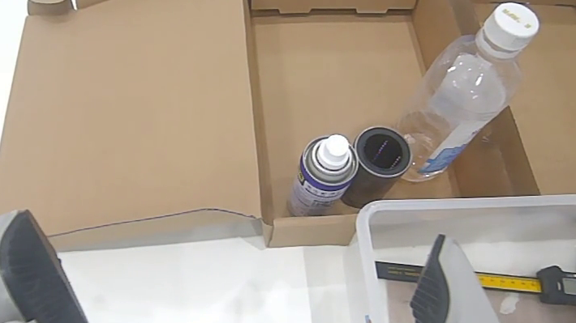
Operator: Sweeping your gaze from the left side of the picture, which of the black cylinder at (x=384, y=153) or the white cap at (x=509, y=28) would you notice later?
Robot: The white cap.
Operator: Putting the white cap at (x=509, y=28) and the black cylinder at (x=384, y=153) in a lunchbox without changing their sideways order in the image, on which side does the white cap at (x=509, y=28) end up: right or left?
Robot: Right.
